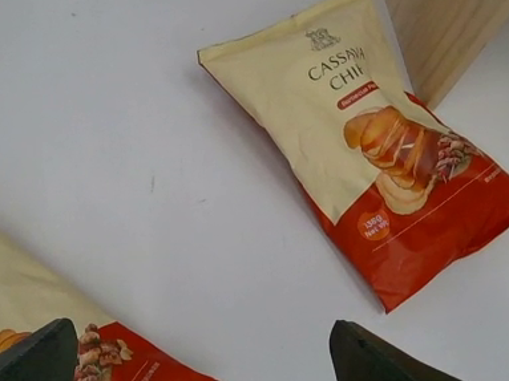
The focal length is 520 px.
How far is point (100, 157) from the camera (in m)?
0.460
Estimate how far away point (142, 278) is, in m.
0.423
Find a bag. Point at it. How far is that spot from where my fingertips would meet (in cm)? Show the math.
Where the fingertips would meet: pixel (207, 336), depth: about 14.9 cm
Bag: pixel (408, 198), depth: about 43.1 cm
Ahead = object depth - fingertip depth = 43.1 - 14.9 = 28.2 cm
Right of the fingertips: about 16.4 cm
Down from the fingertips: about -7.8 cm
Distance = sqrt(ahead^2 + right^2 + down^2) = sqrt(28.2^2 + 16.4^2 + (-7.8)^2) = 33.5 cm
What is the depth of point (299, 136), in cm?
43.5
